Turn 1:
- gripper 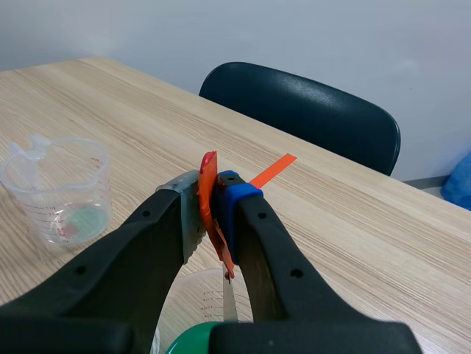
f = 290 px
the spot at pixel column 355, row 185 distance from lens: 443mm
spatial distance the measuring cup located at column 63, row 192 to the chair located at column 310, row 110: 463mm
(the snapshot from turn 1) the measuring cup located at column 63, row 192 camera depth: 258mm
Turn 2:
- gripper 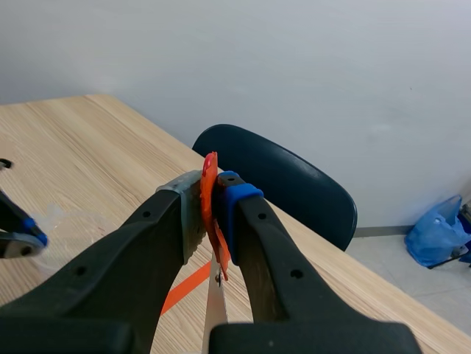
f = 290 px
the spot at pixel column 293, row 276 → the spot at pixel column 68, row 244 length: 467mm
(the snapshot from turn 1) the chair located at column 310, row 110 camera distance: 578mm
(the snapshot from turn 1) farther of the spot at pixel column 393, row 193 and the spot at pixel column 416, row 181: the spot at pixel column 416, row 181
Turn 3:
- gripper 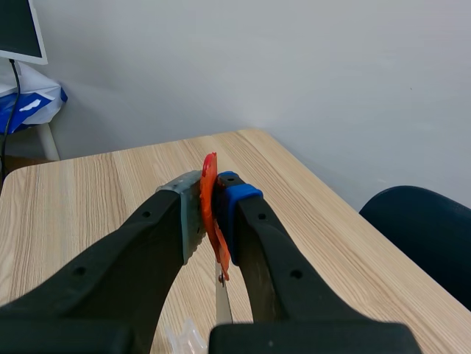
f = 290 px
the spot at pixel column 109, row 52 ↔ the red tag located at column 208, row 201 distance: 764mm
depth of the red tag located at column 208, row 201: 116mm
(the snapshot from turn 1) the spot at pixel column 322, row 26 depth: 926mm
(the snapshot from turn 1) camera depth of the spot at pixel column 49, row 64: 778mm
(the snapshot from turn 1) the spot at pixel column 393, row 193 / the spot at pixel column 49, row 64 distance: 892mm
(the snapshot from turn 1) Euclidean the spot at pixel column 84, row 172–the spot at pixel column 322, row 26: 883mm
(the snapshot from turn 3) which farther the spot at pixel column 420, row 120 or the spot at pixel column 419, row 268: the spot at pixel column 420, row 120
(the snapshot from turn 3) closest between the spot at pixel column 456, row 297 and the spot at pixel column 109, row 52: the spot at pixel column 456, row 297
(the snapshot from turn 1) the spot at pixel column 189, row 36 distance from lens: 838mm
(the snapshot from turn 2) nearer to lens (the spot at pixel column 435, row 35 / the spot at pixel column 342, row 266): the spot at pixel column 342, row 266
